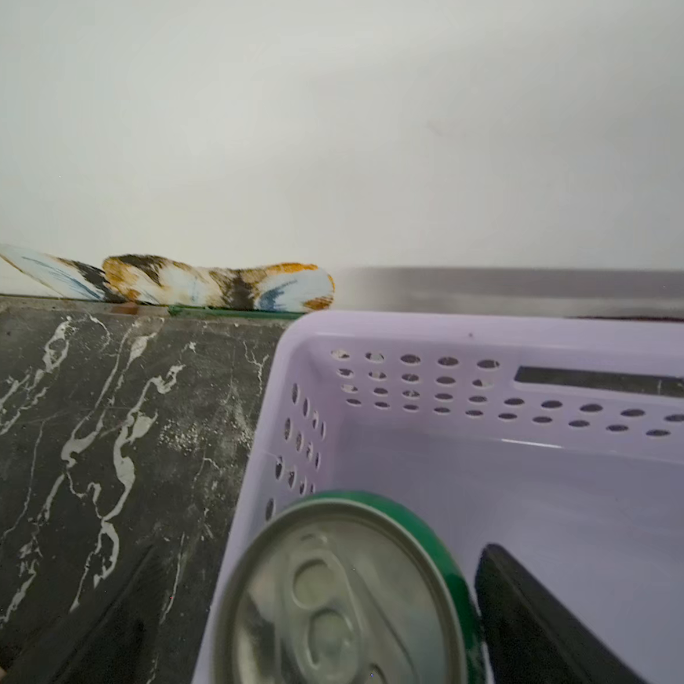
Work out how far the gripper fingertips are from the lavender basket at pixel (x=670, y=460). (in cm)
18.6 centimeters
